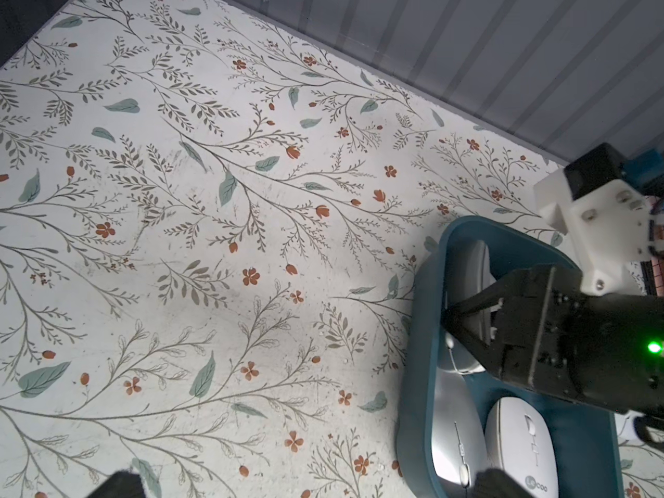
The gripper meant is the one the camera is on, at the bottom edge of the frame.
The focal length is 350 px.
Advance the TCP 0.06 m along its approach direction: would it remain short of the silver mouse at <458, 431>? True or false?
true
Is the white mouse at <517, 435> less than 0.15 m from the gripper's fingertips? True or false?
false
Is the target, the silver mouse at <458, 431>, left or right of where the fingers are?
right
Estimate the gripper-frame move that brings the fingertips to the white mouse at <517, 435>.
right by 0.180 m, down by 0.148 m, forward by 0.148 m
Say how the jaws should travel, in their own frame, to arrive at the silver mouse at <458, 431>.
right by 0.124 m, down by 0.135 m, forward by 0.141 m
